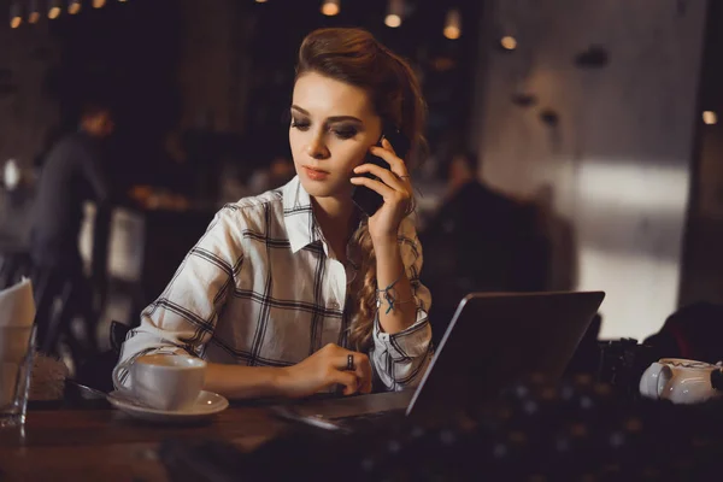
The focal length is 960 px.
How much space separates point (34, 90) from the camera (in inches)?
380

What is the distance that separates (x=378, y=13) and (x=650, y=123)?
13.6ft

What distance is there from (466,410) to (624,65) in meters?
5.55

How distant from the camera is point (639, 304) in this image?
626cm

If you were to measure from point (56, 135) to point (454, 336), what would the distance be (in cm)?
862

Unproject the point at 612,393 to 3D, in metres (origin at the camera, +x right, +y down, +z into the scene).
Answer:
(0.29, 0.18, 1.12)

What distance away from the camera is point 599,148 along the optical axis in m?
6.73

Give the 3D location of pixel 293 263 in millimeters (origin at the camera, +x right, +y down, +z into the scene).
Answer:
(-140, 46, 1975)

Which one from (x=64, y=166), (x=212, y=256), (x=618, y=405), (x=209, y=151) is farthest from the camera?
(x=209, y=151)

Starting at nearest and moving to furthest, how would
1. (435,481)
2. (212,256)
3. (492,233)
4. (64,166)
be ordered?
1. (435,481)
2. (212,256)
3. (64,166)
4. (492,233)

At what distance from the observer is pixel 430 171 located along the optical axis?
8.62m

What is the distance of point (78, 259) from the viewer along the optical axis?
17.9 ft

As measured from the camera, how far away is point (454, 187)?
696 cm

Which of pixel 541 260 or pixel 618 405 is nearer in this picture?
pixel 618 405

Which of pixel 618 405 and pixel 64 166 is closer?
pixel 618 405

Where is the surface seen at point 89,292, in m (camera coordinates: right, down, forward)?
(-1.58, 0.30, 5.55)

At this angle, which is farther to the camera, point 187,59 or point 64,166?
point 187,59

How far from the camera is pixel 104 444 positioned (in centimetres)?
122

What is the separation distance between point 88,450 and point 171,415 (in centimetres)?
17

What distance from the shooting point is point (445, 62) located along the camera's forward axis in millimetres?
7934

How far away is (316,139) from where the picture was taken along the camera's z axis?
1804mm

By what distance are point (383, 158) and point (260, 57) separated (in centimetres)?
892

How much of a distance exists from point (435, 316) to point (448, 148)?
20.7 ft
